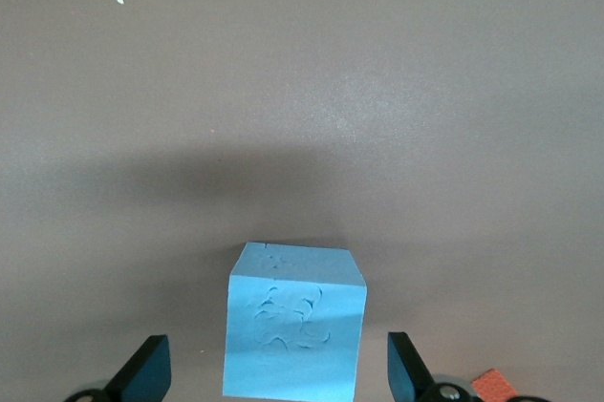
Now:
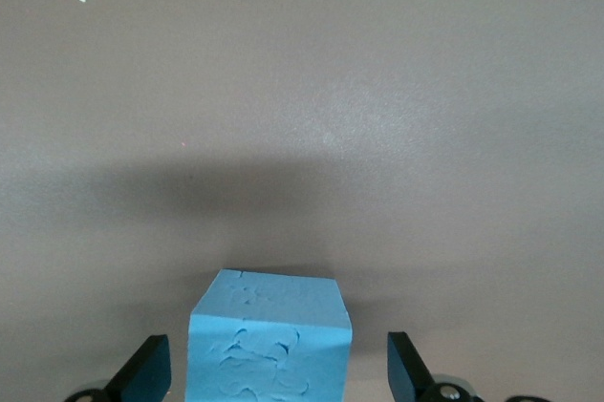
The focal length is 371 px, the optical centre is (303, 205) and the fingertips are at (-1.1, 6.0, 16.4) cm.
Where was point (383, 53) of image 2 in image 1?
[391, 46]
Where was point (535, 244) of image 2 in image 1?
[528, 217]
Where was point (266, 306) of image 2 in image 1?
[291, 269]
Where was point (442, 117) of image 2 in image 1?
[443, 103]
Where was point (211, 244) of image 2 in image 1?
[238, 221]
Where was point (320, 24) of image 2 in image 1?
[334, 20]
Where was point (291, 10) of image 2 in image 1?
[308, 7]
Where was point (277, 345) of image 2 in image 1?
[303, 300]
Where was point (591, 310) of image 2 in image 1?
[578, 276]
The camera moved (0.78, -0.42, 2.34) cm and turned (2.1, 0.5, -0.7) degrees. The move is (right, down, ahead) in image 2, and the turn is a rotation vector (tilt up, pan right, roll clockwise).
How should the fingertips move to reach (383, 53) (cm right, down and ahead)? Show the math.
In image 1: (391, 46)
Lens distortion: small
Corrected for the turn = (391, 46) rotated by (-2.1, -0.5, 0.7) degrees = (388, 63)
Disparity in y = 63 - 53 = 10 px
Pixels from centre = 63 - 205 = -142 px
Depth = (focal length * move down - pixels from centre * move ahead) / disparity = (371 * (-0.42) - (-142) * 2.34) / 10 = (-155.82 - (-332.28)) / 10 = 176.46 / 10 = 17.6 cm
Right of the camera = (x - centre x) * depth / focal length = (383 - 303) * 17.6 / 371 = 3.8 cm
Down from the camera = (y - centre y) * depth / focal length = (53 - 205) * 17.6 / 371 = -7.2 cm
Offset = (right, down, depth) - fingertips = (3.8, -7.2, 17.6) - (-1.1, 6.0, 16.4) = (4.9, -13.2, 1.2) cm
Is that point where the fingertips would close? no
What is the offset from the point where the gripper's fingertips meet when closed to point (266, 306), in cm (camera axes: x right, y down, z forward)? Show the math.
In image 1: (291, 269)
Lens distortion: small
Corrected for the turn = (291, 269) rotated by (-2.1, -0.5, 0.7) degrees = (287, 283)
Disparity in y = 283 - 306 = -23 px
Pixels from centre = 283 - 205 = 78 px
Depth = (focal length * move down - pixels from centre * move ahead) / disparity = (371 * (-0.42) - 78 * 2.34) / (-23) = (-155.82 - 182.52) / (-23) = -338.34 / (-23) = 14.7 cm
Right of the camera = (x - centre x) * depth / focal length = (266 - 303) * 14.7 / 371 = -1.5 cm
Down from the camera = (y - centre y) * depth / focal length = (306 - 205) * 14.7 / 371 = 4.0 cm
Offset = (right, down, depth) - fingertips = (-1.5, 4.0, 14.7) - (-1.1, 6.0, 16.4) = (-0.4, -2.0, -1.7) cm
Is that point where the fingertips would close? no
